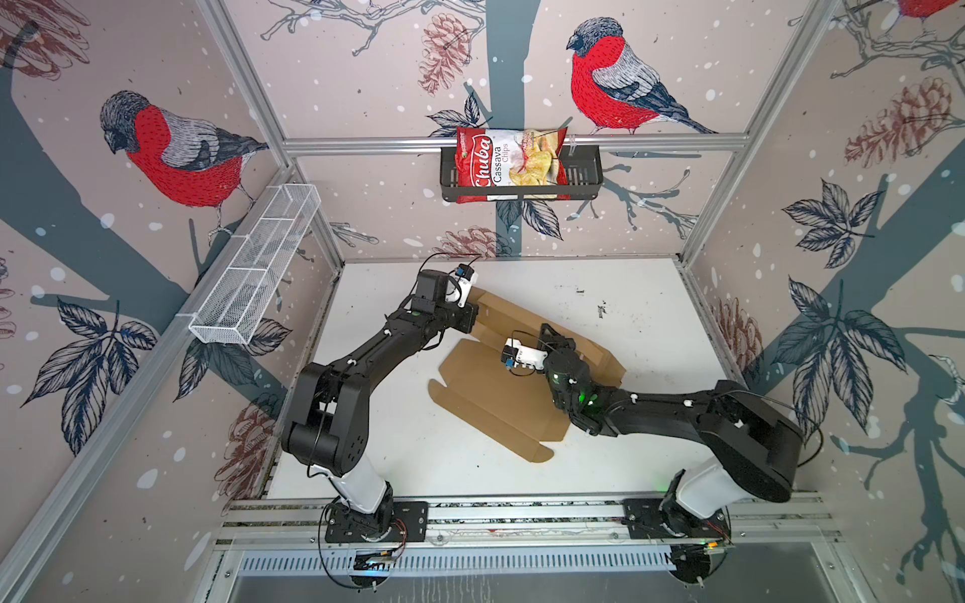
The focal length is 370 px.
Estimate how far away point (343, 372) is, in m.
0.488
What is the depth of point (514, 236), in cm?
122.0
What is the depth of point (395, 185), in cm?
106.8
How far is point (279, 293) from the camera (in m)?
0.963
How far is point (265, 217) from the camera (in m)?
0.841
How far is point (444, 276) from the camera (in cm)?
73.8
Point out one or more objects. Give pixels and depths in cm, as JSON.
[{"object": "white wire mesh basket", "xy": [235, 310], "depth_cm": 71.0}]
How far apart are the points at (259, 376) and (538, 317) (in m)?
0.684
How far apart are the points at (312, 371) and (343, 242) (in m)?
0.830
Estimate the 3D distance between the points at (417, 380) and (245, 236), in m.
0.516
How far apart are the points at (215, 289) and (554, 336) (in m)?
0.681
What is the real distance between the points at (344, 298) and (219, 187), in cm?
46.0
